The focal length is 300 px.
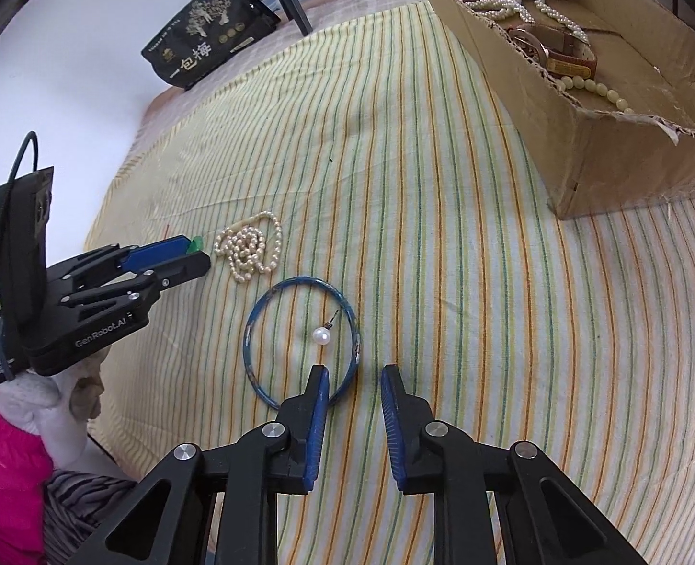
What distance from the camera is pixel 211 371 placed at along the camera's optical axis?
16.6 centimetres

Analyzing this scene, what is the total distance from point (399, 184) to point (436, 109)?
5.8cm

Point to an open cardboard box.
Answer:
[614, 143]

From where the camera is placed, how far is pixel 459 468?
5.7 cm

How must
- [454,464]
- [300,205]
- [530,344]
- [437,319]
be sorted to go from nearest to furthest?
1. [454,464]
2. [530,344]
3. [437,319]
4. [300,205]

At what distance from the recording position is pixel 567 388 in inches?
3.27

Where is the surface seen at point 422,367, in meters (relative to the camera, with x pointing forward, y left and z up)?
(0.113, -0.030, -0.034)

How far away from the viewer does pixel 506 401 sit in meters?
0.093

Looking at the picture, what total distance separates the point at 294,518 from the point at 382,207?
0.167 metres

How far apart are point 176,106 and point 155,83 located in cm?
29.0

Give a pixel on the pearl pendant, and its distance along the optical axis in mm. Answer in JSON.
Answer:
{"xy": [321, 336], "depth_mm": 138}

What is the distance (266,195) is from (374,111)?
0.090 m

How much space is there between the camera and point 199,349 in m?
0.178

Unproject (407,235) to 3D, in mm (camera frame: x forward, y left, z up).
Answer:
(132, -27, 22)

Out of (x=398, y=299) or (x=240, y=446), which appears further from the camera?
(x=398, y=299)

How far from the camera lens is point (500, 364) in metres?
0.099

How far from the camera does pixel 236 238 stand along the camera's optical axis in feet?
0.597

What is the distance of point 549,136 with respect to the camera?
77mm

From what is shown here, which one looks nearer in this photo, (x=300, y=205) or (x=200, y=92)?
(x=300, y=205)
